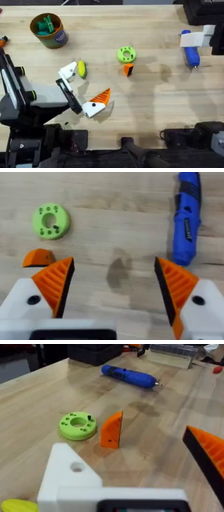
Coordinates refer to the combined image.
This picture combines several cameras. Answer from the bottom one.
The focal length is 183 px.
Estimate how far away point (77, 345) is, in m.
0.761
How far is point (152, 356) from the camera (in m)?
0.837
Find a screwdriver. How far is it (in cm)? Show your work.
Pixel: (130, 376)
Edge pixels: (101, 370), (159, 384)
Apparent size = √((159 - 101)² + (384 - 370)²) = 60 px
Physical size ≈ 21.6 cm
Depth = focal length × physical size / apparent size = 183 × 21.6 / 60 = 65.9 cm
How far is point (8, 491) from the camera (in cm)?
31.1
